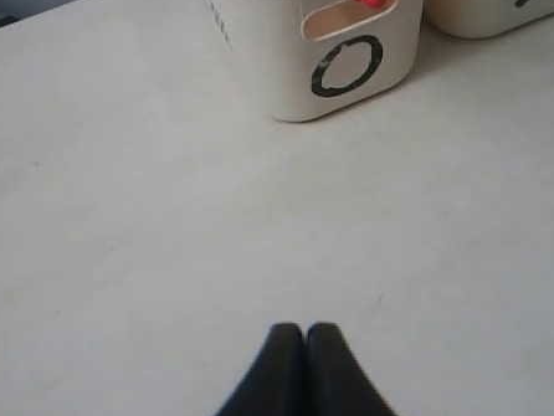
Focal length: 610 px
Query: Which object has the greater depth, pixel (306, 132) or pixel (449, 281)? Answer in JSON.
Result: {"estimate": "pixel (306, 132)"}
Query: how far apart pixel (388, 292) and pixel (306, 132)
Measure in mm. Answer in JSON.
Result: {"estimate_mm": 166}
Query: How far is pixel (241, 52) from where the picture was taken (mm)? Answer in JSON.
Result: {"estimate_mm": 486}
